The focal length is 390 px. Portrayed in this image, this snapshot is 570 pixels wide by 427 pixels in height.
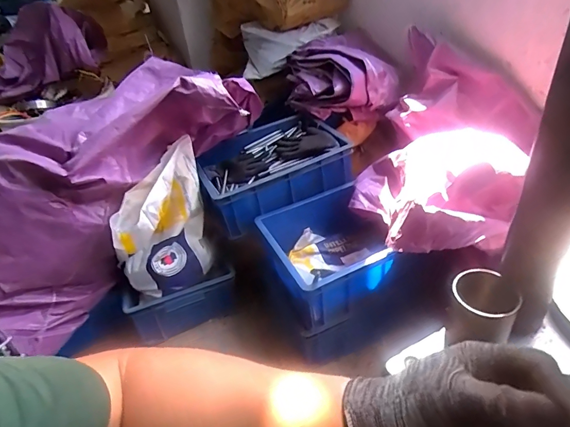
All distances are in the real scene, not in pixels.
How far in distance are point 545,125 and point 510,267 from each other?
0.167 meters

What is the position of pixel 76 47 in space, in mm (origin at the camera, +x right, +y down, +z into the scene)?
(-661, -530, 1266)

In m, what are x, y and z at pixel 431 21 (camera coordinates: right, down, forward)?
(0.418, -0.545, 1.114)

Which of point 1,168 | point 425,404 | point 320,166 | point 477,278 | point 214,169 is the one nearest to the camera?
point 425,404

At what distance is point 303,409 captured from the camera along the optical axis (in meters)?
0.305

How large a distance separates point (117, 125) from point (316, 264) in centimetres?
56.2

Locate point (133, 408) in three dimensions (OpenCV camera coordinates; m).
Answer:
(-0.137, 0.176, 0.359)

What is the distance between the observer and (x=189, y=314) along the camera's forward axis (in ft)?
3.406

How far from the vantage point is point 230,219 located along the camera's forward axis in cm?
100.9

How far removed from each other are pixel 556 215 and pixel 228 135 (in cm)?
85.3

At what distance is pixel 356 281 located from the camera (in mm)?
906

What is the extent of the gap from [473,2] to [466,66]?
152 millimetres

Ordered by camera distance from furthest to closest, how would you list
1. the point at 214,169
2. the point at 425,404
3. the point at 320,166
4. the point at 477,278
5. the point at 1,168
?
the point at 214,169 > the point at 320,166 > the point at 1,168 > the point at 477,278 > the point at 425,404

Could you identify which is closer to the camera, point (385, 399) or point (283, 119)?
point (385, 399)

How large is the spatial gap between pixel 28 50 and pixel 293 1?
0.904 m

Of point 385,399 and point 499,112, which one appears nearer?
point 385,399

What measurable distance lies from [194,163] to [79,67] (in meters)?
0.681

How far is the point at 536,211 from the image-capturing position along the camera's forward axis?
40.9 centimetres

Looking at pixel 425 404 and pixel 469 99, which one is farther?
pixel 469 99

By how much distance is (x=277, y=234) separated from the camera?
1.094m

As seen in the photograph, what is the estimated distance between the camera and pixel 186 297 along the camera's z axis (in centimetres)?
102.5

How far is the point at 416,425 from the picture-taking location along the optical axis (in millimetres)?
249

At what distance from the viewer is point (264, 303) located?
104.4cm
